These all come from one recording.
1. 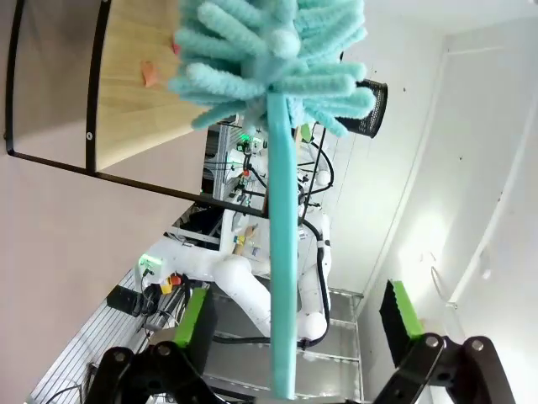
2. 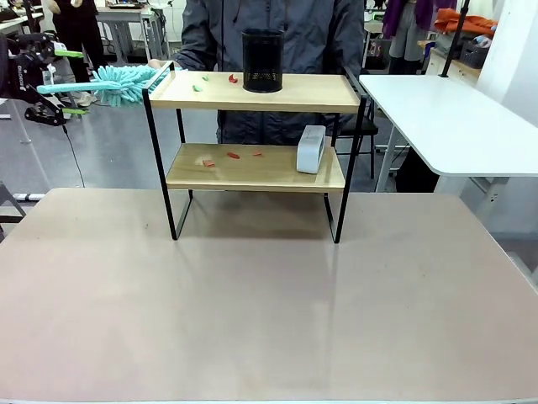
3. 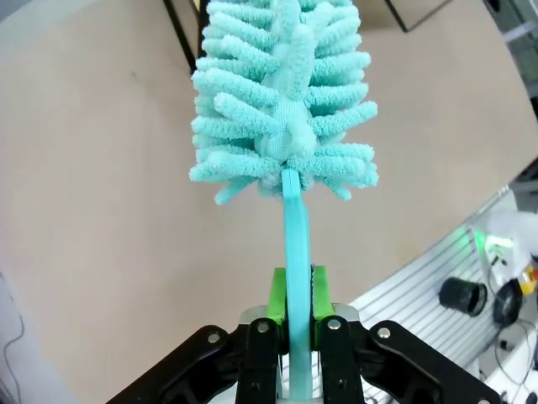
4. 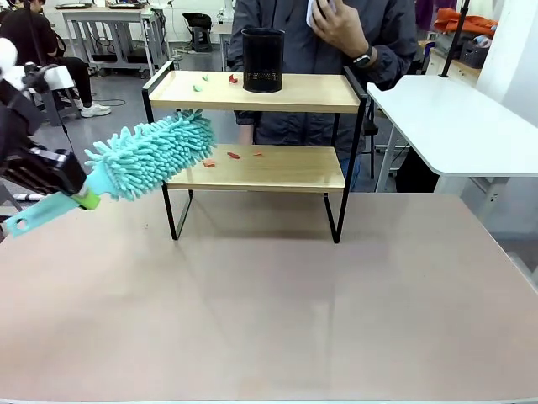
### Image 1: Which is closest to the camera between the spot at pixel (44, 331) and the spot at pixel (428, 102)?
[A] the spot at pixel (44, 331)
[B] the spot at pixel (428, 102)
[A]

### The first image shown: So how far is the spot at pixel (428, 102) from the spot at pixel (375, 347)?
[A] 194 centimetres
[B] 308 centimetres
[B]

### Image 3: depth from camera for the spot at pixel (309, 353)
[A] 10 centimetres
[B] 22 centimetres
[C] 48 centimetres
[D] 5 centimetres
[A]

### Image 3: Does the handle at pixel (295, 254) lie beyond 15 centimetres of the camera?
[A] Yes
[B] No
[B]

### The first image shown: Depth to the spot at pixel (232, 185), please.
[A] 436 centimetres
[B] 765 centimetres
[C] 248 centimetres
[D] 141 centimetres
[C]

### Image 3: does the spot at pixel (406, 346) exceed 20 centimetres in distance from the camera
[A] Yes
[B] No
[B]

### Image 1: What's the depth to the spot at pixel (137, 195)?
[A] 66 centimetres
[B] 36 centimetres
[A]

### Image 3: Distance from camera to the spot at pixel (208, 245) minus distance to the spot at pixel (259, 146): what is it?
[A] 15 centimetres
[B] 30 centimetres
[B]

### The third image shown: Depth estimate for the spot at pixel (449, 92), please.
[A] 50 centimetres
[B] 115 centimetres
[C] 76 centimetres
[A]

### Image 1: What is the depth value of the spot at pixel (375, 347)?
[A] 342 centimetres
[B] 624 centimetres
[A]

